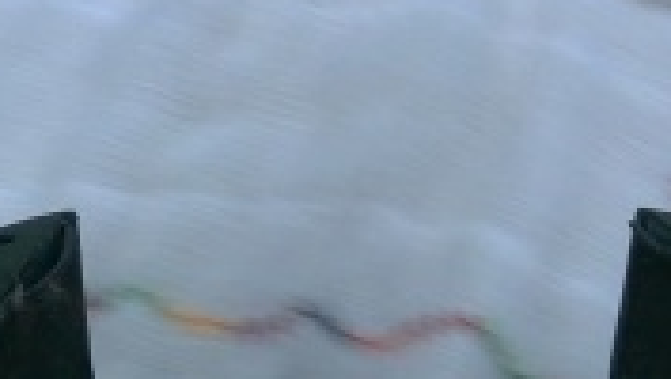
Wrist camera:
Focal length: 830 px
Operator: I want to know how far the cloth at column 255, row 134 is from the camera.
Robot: roughly 166 mm
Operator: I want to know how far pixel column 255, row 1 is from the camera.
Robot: roughly 182 mm
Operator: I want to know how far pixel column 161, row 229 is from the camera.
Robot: roughly 155 mm
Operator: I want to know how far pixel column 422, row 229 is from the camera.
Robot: roughly 156 mm
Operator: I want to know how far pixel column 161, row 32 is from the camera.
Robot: roughly 180 mm
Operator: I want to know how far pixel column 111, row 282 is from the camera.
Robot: roughly 150 mm
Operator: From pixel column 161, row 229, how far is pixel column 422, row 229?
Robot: roughly 49 mm
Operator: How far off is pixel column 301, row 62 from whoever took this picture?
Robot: roughly 175 mm
